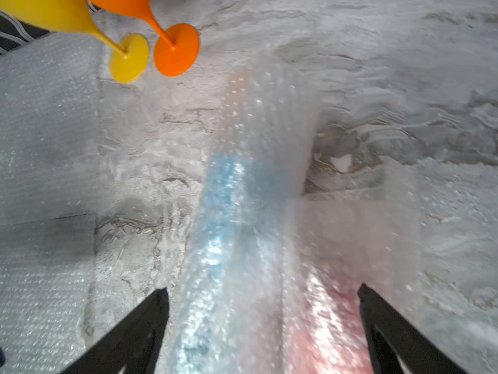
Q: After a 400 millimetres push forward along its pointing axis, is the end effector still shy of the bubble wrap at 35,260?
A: no
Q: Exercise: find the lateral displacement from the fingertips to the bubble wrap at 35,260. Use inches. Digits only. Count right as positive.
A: -13.6
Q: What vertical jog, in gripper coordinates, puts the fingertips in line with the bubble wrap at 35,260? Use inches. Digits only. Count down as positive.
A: 5.6
